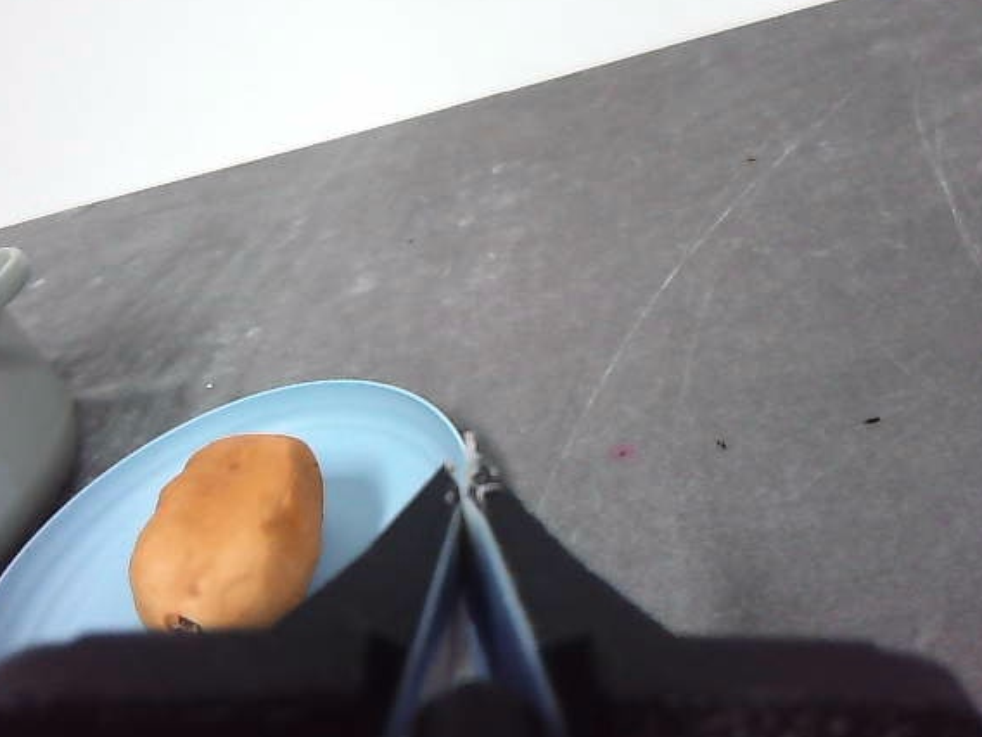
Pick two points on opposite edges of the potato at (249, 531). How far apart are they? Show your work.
Physical size ≈ 6.0 cm
Edge pixels: (140, 531), (322, 531)
Apparent size = 322 − 140 = 182 px
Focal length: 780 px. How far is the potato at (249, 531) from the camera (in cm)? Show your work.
Depth = focal length × physical size / apparent size = 780 × 6.0 / 182 = 25.7 cm
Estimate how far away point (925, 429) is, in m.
0.27
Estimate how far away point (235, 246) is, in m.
0.62
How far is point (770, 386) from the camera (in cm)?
31.4
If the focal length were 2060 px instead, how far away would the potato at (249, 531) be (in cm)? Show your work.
Depth = focal length × physical size / apparent size = 2060 × 6.0 / 182 = 67.9 cm
